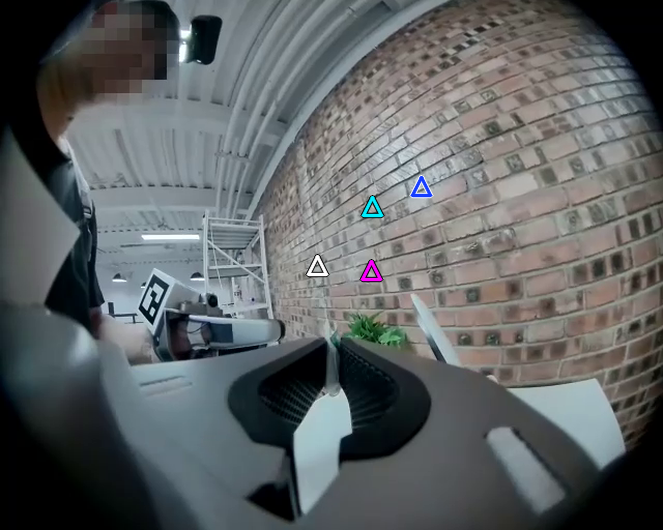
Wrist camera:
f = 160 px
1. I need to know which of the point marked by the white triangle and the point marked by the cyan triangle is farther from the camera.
the point marked by the white triangle
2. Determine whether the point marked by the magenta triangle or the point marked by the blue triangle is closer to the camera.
the point marked by the blue triangle
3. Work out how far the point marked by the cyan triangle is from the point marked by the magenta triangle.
0.244 m
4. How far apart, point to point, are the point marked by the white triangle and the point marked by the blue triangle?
0.623 m
